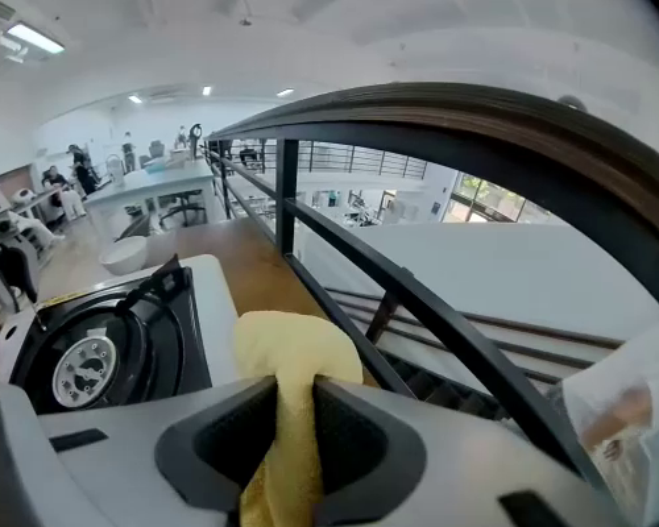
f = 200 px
* **closest between the yellow cloth at <298, 343> and the railing at <401, 290>:** the yellow cloth
* **lens-to-spot at <255, 270> distance:** 333 millimeters
* **farther target (the spot at <211, 241>, the spot at <124, 316>):** the spot at <211, 241>
* **d_depth(the spot at <240, 195>, the stove at <210, 315>):** 961 millimeters
* **nearer item, the spot at <324, 415> vs the spot at <349, 125>:** the spot at <324, 415>
* **measured depth of the spot at <127, 349>:** 97 millimeters
